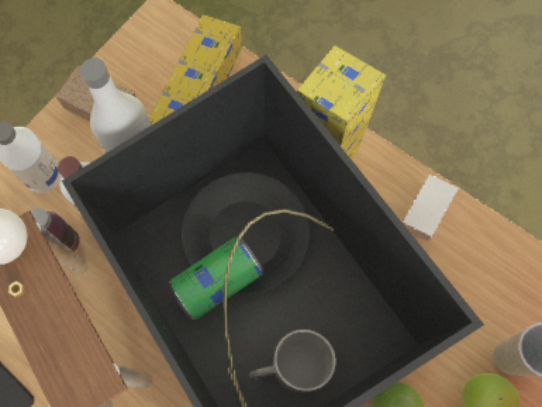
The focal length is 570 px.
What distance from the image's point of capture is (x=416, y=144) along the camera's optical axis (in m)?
1.735

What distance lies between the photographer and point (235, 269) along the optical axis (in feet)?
2.502

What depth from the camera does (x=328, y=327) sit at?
0.826m

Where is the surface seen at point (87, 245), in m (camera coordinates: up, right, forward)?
(-0.067, -0.291, 0.865)

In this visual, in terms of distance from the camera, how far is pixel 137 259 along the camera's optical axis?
856mm

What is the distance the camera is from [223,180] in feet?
2.885

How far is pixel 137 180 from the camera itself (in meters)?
0.771

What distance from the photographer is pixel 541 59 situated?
1830mm

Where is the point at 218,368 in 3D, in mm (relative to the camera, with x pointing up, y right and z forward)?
(-238, -76, 803)

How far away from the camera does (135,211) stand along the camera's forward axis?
85.1 centimetres
